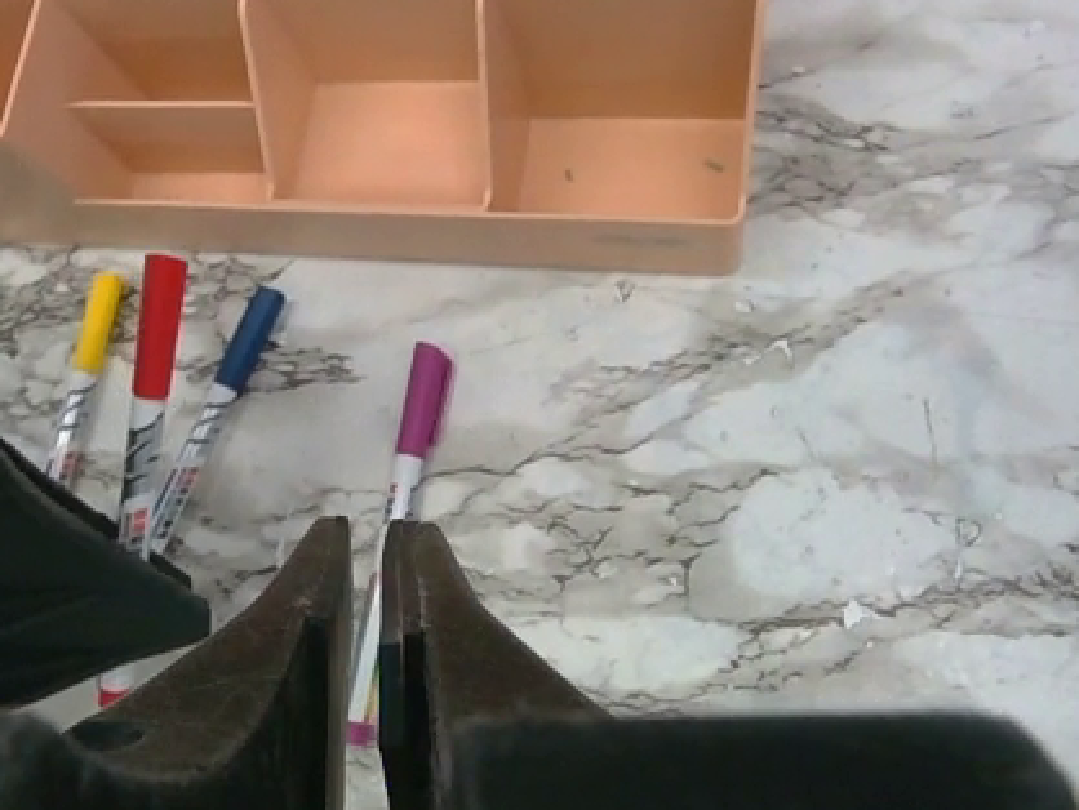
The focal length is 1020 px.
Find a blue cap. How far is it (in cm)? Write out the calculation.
Pixel: (267, 305)
Endpoints: (228, 385), (272, 289)
Apparent size = √((272 − 228)² + (385 − 289)²) = 106 px
True size ≈ 4.0 cm
Distance = focal length × true size ÷ apparent size = 1020 × 4.0 ÷ 106 = 38.5 cm
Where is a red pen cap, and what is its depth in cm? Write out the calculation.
Pixel: (163, 269)
Endpoints: (148, 399), (167, 256)
Apparent size = √((167 − 148)² + (399 − 256)²) = 144 px
True size ≈ 4.1 cm
Distance = focal length × true size ÷ apparent size = 1020 × 4.1 ÷ 144 = 29.0 cm
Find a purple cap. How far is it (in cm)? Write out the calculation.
Pixel: (432, 370)
Endpoints: (414, 456), (436, 347)
Apparent size = √((436 − 414)² + (456 − 347)²) = 111 px
True size ≈ 4.0 cm
Distance = focal length × true size ÷ apparent size = 1020 × 4.0 ÷ 111 = 36.8 cm
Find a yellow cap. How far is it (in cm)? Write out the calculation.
Pixel: (107, 287)
Endpoints: (85, 369), (111, 275)
Apparent size = √((111 − 85)² + (369 − 275)²) = 98 px
True size ≈ 4.0 cm
Distance = focal length × true size ÷ apparent size = 1020 × 4.0 ÷ 98 = 41.6 cm
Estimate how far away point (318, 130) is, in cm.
38.2
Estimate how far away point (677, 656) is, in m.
0.33
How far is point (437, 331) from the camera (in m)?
0.38
